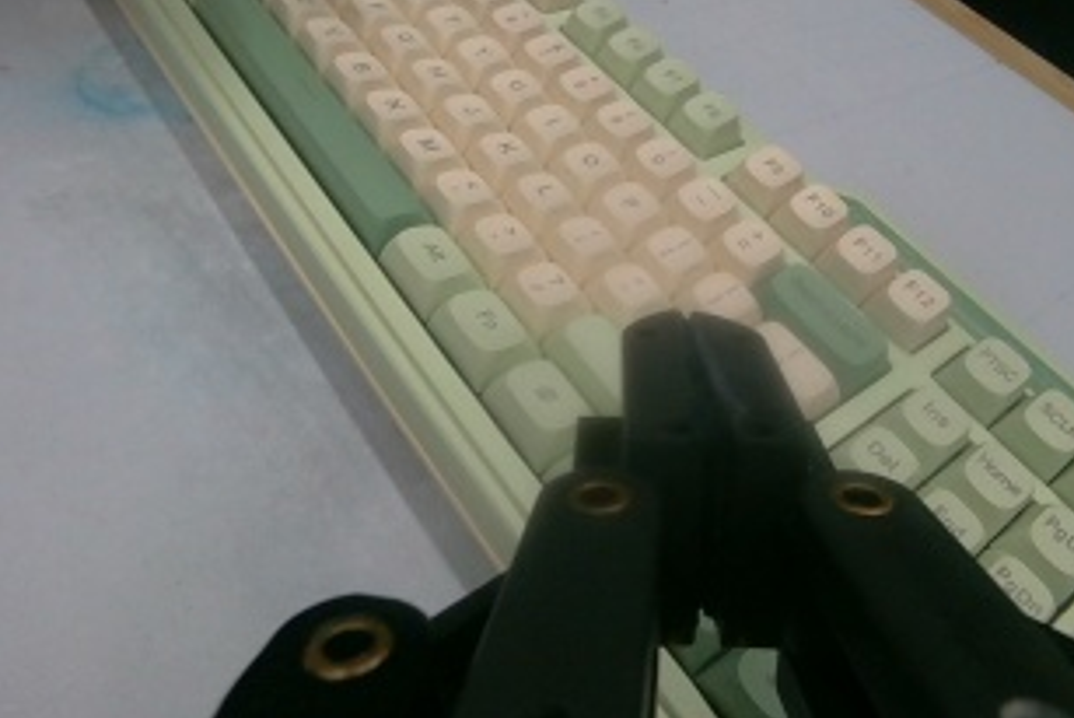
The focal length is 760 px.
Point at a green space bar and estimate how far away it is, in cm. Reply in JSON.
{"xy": [372, 190], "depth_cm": 19.0}
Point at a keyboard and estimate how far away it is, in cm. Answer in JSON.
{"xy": [516, 190], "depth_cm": 20.1}
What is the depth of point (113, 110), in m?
0.22
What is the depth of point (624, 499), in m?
0.07
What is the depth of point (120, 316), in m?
0.18
